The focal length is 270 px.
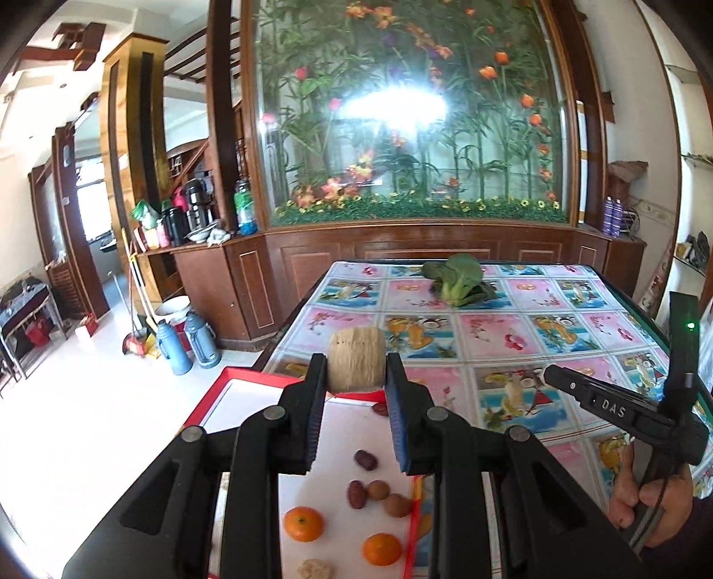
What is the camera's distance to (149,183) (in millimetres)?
1479

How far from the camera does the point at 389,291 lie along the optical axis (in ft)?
1.990

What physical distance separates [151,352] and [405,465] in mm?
2236

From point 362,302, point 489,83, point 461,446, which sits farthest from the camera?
point 489,83

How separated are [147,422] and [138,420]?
0.081m

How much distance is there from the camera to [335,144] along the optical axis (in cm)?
126.6

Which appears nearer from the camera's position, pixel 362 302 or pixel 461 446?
pixel 461 446

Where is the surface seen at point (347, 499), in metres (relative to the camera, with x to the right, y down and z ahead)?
(-0.005, 0.196, 0.206)

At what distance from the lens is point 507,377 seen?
13.23 inches

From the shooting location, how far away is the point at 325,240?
4.637ft

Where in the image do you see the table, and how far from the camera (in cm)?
(512, 338), 41.0 cm

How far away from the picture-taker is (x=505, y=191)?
125.8 cm

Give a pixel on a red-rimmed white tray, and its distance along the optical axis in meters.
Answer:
(249, 377), 0.342 meters

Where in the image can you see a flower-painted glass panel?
[410,133]

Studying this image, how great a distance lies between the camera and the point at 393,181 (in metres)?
1.327

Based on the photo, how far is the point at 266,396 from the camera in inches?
13.05

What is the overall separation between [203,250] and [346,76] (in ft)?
4.003

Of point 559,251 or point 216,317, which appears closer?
point 559,251

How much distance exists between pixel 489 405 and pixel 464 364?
84mm

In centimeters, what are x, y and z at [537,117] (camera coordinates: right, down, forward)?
(100.8, -96.8, 101.3)
